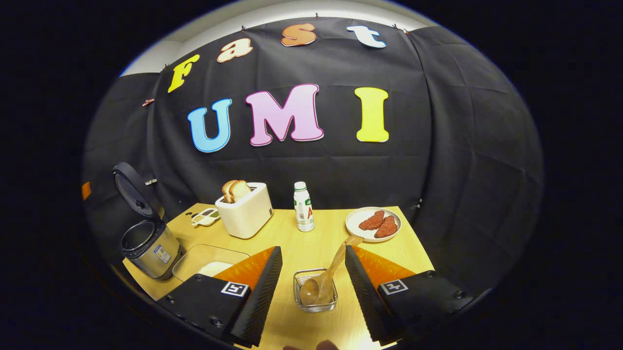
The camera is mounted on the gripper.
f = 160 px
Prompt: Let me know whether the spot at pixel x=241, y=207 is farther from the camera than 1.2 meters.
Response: no

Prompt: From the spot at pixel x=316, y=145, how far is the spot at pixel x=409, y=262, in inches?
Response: The distance separating the spot at pixel x=316, y=145 and the spot at pixel x=409, y=262 is roughly 25.5 inches.

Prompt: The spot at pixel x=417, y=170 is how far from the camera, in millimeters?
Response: The range from the camera to the spot at pixel x=417, y=170 is 710 millimeters.

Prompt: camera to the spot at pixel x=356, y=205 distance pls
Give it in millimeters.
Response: In this image, the depth of the spot at pixel x=356, y=205 is roughly 792 millimeters.

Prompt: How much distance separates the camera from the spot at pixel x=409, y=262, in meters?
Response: The depth of the spot at pixel x=409, y=262 is 0.312 meters.

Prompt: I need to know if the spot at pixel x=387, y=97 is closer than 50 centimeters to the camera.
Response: no

